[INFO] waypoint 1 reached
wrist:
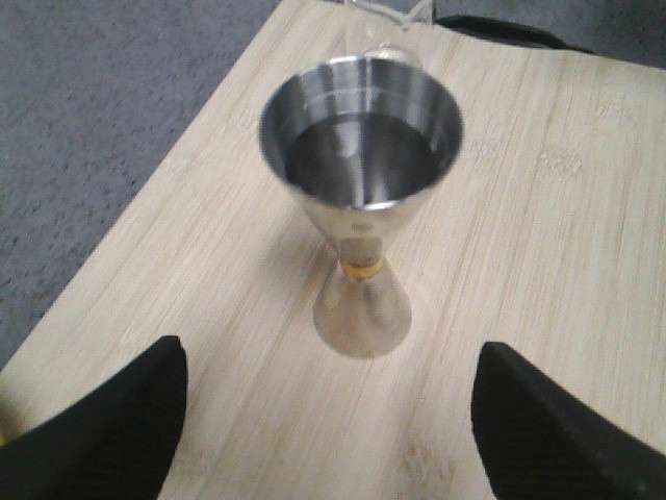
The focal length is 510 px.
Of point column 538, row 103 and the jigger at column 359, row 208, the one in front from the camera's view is the jigger at column 359, row 208.
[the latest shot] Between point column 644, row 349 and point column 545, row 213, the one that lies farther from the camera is point column 545, row 213.
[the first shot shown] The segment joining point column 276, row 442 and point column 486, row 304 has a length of 10.1 cm.
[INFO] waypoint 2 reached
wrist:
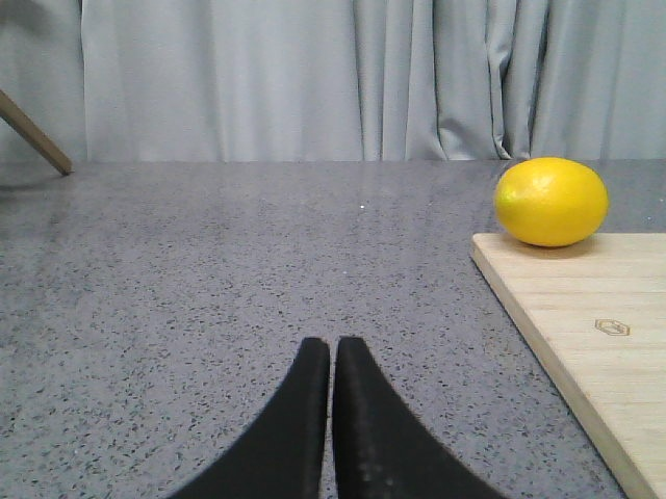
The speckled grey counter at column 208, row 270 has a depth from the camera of 38.7 cm.
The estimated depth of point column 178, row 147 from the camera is 70.4 cm.
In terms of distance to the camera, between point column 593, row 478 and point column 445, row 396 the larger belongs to point column 445, row 396.
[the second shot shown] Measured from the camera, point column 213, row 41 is 66.7 cm away.
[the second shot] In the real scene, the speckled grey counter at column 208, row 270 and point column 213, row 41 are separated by 39.7 cm, point to point.
